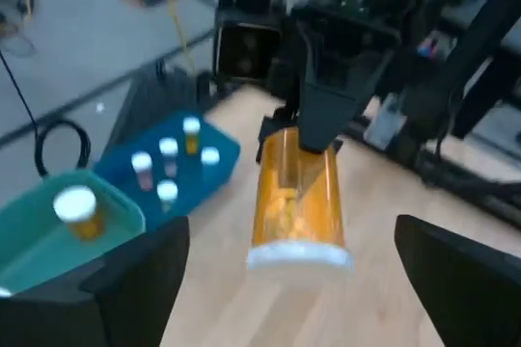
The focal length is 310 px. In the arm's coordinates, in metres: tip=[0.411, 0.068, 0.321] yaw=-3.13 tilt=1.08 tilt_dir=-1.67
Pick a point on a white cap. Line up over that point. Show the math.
White cap: pixel (75, 200)
Spot straight below the gripper: (282, 255)
Offset right in the image ≈ -0.197 m
Offset up in the image ≈ 0.168 m
Image right, in the arm's axes = (cos(yaw), sin(yaw)) = (cos(-3.13), sin(-3.13)) = (-1.000, -0.012)
Image up, in the arm's axes = (-sin(yaw), cos(yaw)) = (0.012, -1.000)
Move = offset right * image right + offset up * image up = -0.197 * (-1.000, -0.012) + 0.168 * (0.012, -1.000) = (0.199, -0.166) m
New position = tip + move = (0.411, 0.068) + (0.199, -0.166) = (0.610, -0.098) m
Distance to move = sqrt(0.199^2 + (-0.166)^2) = 0.259 m
Already lined up (within 0.02 m)? 0.259 >= 0.02, so no
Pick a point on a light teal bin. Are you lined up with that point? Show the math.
Light teal bin: pixel (19, 249)
Spot straight below the gripper: (282, 255)
Offset right in the image ≈ -0.260 m
Offset up in the image ≈ 0.126 m
Image right, in the arm's axes = (cos(yaw), sin(yaw)) = (cos(-3.13), sin(-3.13)) = (-1.000, -0.012)
Image up, in the arm's axes = (-sin(yaw), cos(yaw)) = (0.012, -1.000)
Move = offset right * image right + offset up * image up = -0.260 * (-1.000, -0.012) + 0.126 * (0.012, -1.000) = (0.262, -0.123) m
New position = tip + move = (0.411, 0.068) + (0.262, -0.123) = (0.673, -0.055) m
Distance to move = sqrt(0.262^2 + (-0.123)^2) = 0.289 m
Lined up (within 0.02 m)? 0.289 >= 0.02, so no
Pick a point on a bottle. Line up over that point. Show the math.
Bottle: pixel (168, 144)
Spot straight below the gripper: (282, 255)
Offset right in the image ≈ -0.109 m
Offset up in the image ≈ 0.284 m
Image right, in the arm's axes = (cos(yaw), sin(yaw)) = (cos(-3.13), sin(-3.13)) = (-1.000, -0.012)
Image up, in the arm's axes = (-sin(yaw), cos(yaw)) = (0.012, -1.000)
Move = offset right * image right + offset up * image up = -0.109 * (-1.000, -0.012) + 0.284 * (0.012, -1.000) = (0.112, -0.283) m
New position = tip + move = (0.411, 0.068) + (0.112, -0.283) = (0.523, -0.215) m
Distance to move = sqrt(0.112^2 + (-0.283)^2) = 0.304 m
Already lined up (within 0.02 m)? 0.304 >= 0.02, so no
